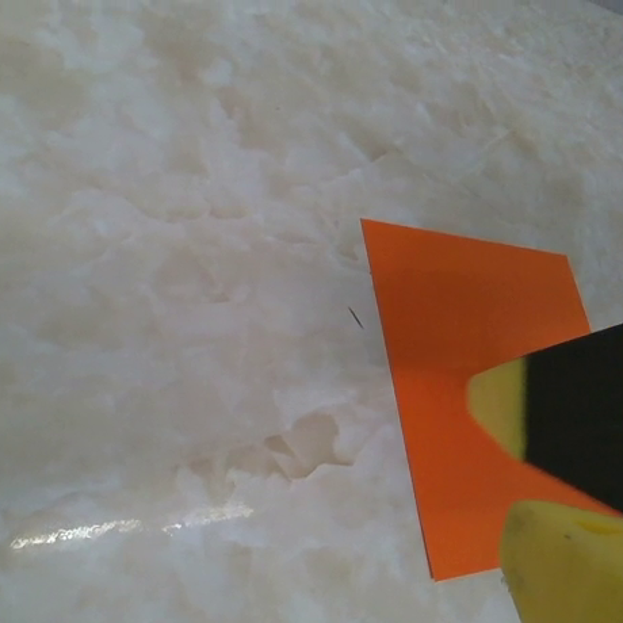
Question: I need to line up with the sheet at (459, 366). How far sideways? Use a full sentence.
Answer: With respect to the gripper tips, the lateral displacement of the sheet at (459, 366) is 12.4cm right.

Question: how far ahead of the gripper tips is the sheet at (459, 366) along its axis
Use a full sentence.
Answer: In the gripper's forward direction, the gap from the tips to the sheet at (459, 366) measures 19.0cm.

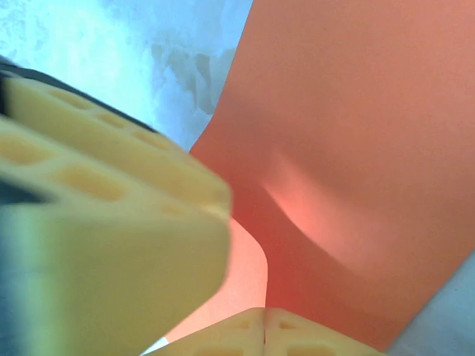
Question: I need to line up with the paper at (380, 149). How far sideways? Use a full sentence.
Answer: With respect to the gripper tips, the lateral displacement of the paper at (380, 149) is 2.9cm right.

Question: how far ahead of the gripper tips is the paper at (380, 149) along its axis
Use a full sentence.
Answer: In the gripper's forward direction, the gap from the tips to the paper at (380, 149) measures 1.3cm.

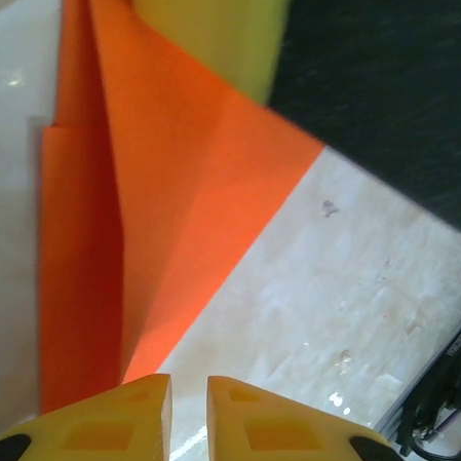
Question: I need to line up with the orange paper at (174, 202). How far sideways? Use a full sentence.
Answer: With respect to the gripper tips, the lateral displacement of the orange paper at (174, 202) is 0.4cm left.

Question: how far ahead of the gripper tips is the orange paper at (174, 202) along its axis
Use a full sentence.
Answer: In the gripper's forward direction, the gap from the tips to the orange paper at (174, 202) measures 2.5cm.

